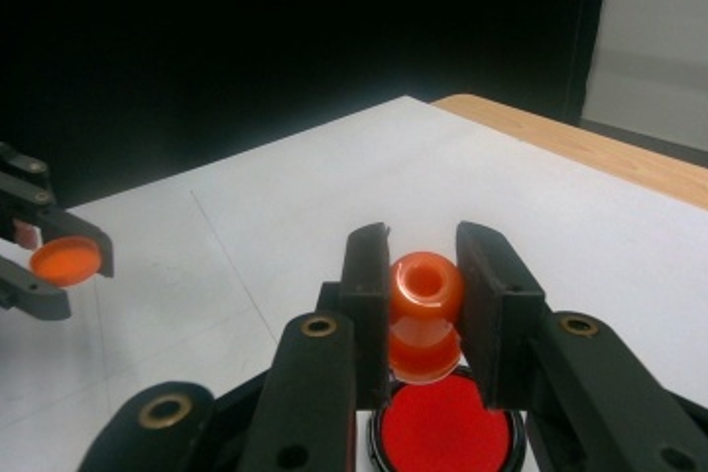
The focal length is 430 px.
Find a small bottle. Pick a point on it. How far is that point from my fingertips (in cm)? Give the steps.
Where the fingertips would meet: at (418, 268), depth ≈ 11.2 cm
Small bottle: at (427, 282), depth ≈ 9.8 cm
Ahead = object depth - fingertip depth = 9.8 - 11.2 = -1.4 cm
Right of the fingertips ≈ 0.1 cm
Down from the fingertips ≈ 0.2 cm
Straight-line distance = √(ahead² + right² + down²) = √((-1.4)² + 0.1² + 0.2²) = 1.4 cm
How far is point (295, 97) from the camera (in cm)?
61.9
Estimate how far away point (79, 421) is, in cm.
22.5
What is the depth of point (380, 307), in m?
0.076
